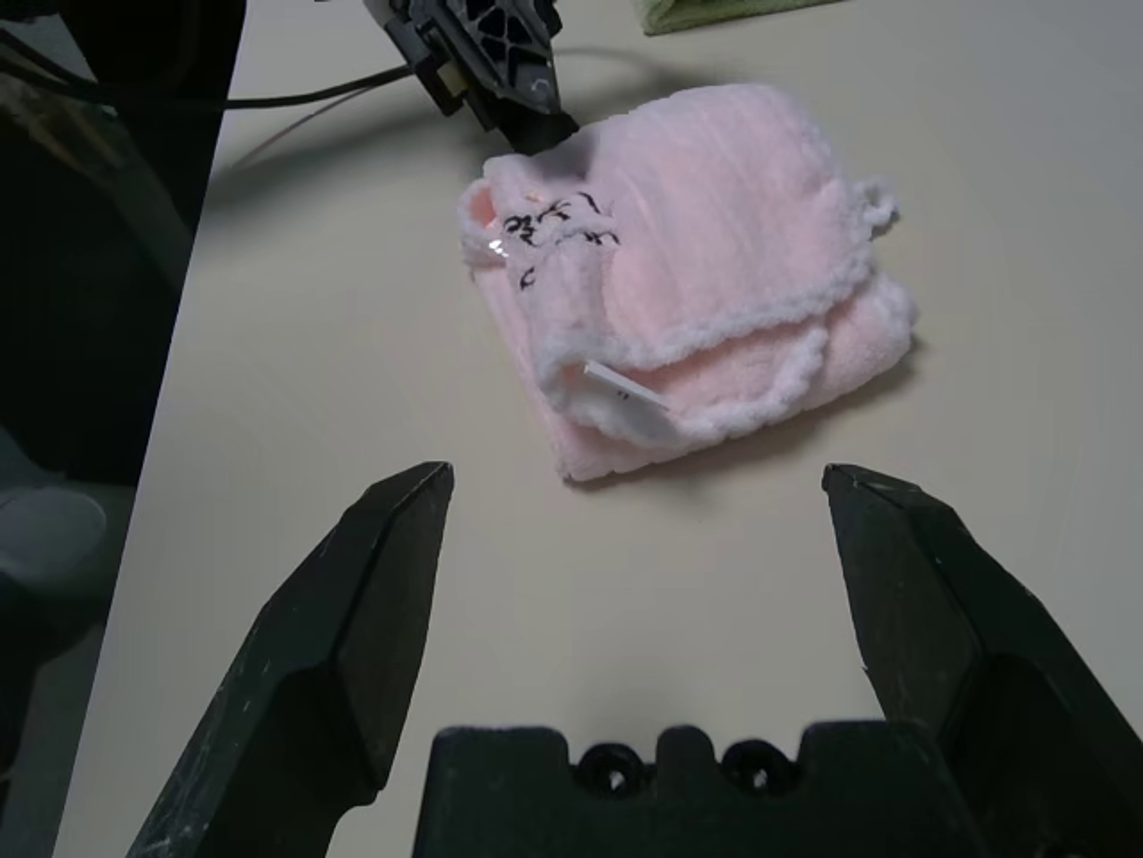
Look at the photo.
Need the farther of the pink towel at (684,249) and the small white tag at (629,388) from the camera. pink towel
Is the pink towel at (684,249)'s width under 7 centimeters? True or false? false
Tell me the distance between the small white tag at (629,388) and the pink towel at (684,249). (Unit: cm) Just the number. 6.4
